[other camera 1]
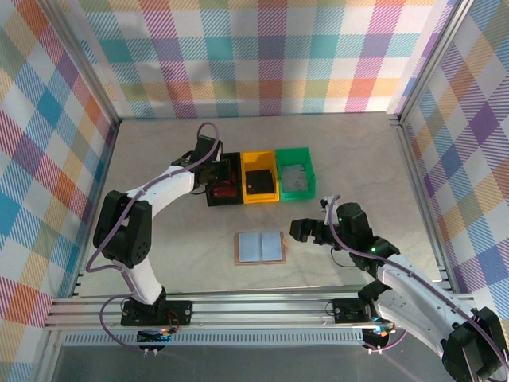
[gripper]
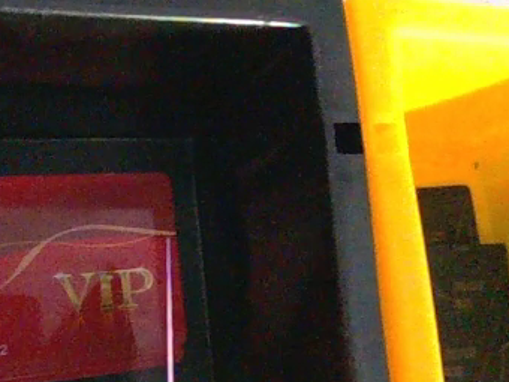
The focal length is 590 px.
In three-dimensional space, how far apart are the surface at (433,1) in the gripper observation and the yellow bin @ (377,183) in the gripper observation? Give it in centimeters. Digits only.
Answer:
4.8
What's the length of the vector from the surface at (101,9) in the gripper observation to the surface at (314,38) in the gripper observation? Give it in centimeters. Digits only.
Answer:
4.6
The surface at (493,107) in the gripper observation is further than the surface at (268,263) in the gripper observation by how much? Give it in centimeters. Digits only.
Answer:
5.4
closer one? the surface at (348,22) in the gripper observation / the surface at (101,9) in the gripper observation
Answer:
surface at (101,9) in the gripper observation
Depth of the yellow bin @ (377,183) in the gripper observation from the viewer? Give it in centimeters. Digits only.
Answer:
13.2
